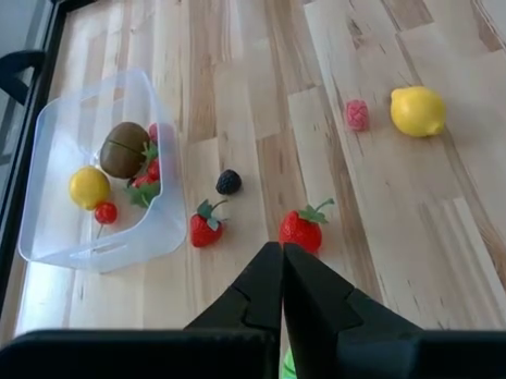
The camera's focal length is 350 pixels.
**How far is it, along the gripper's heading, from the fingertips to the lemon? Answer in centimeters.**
26.6

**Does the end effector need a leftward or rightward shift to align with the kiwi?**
left

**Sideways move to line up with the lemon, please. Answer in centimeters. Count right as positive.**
-19.2

